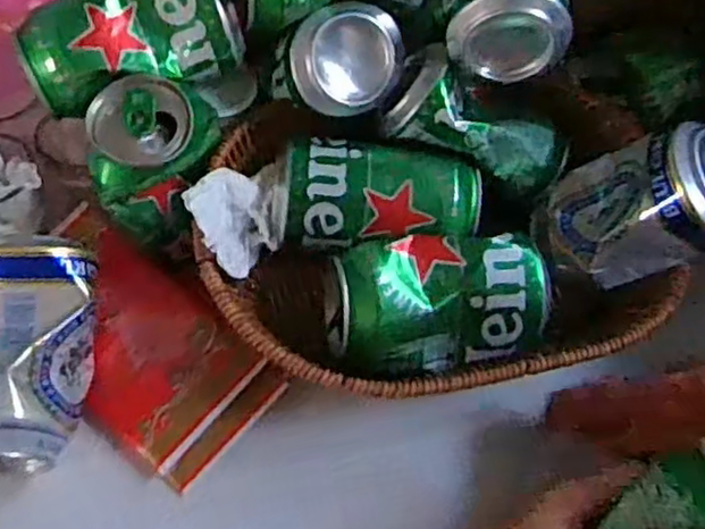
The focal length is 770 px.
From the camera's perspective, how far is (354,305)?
383 mm

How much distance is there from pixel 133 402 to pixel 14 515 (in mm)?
79

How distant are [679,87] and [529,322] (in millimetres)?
209

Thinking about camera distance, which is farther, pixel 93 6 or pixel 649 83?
pixel 649 83

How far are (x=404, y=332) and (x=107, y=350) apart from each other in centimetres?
15.7

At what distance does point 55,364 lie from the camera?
37.3 cm

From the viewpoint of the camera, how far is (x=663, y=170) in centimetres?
37.6

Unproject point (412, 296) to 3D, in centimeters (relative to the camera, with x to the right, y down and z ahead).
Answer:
(3.0, 1.6, 38.1)

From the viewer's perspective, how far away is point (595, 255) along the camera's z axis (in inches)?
16.27

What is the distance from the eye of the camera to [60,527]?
0.387 m

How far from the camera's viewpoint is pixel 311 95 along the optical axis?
40.5 centimetres

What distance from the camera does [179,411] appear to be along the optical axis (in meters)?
0.398

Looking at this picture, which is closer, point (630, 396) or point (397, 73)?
point (630, 396)

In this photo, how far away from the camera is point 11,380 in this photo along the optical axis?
0.353 m

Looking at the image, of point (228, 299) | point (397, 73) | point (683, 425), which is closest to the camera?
point (683, 425)

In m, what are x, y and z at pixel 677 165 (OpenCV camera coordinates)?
(0.157, -0.049, 0.372)

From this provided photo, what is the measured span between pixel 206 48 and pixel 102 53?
5.3 centimetres

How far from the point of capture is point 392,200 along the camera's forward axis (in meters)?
0.410

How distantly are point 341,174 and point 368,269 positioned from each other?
2.41 inches

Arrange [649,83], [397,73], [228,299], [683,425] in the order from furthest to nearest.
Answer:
[649,83], [397,73], [228,299], [683,425]

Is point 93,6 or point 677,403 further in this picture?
point 93,6

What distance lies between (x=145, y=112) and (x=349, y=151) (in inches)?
4.30

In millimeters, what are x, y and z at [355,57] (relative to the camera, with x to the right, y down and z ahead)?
(2, -109, 399)
